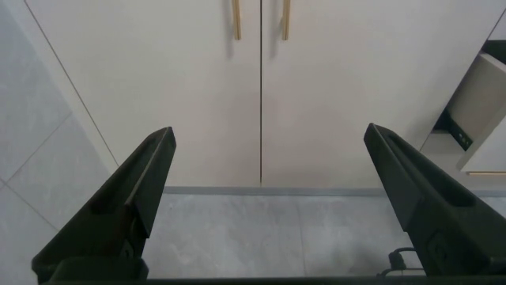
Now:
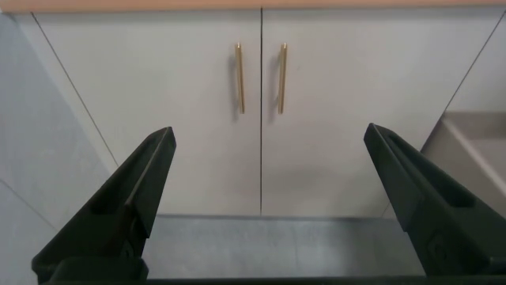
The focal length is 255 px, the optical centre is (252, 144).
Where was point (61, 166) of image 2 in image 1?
[16, 108]
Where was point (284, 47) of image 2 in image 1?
out of view
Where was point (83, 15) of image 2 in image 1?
out of view
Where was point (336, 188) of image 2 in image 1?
[348, 150]
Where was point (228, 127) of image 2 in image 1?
[221, 64]
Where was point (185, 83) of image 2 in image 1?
out of view
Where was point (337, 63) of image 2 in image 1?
out of view
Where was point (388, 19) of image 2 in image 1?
out of view
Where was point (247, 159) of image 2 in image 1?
[244, 111]
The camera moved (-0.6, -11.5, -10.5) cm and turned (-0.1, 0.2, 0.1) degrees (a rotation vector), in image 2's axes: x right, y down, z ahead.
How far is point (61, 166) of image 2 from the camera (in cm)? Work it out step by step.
Match in image 1: (16, 108)
Lens distortion: too large to triangulate
Estimated depth ≈ 55.9 cm
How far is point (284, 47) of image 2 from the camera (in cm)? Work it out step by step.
Match in image 1: out of view, so can't triangulate
Estimated depth ≈ 43.3 cm
